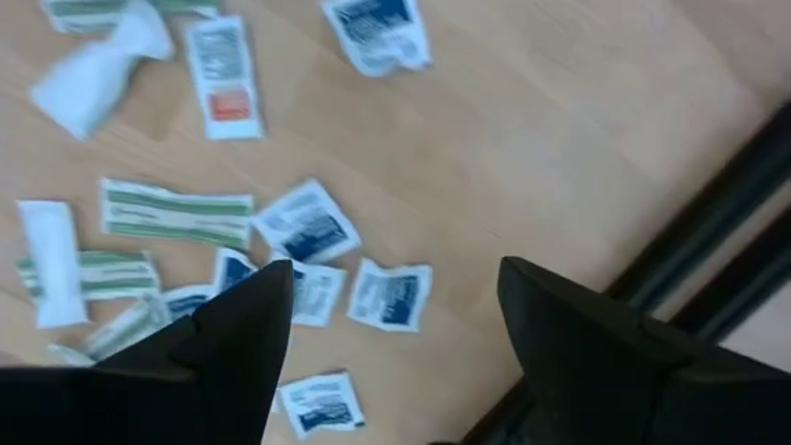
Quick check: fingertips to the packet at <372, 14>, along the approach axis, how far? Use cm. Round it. 16 cm
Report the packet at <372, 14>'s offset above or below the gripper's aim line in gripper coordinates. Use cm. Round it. 6 cm up
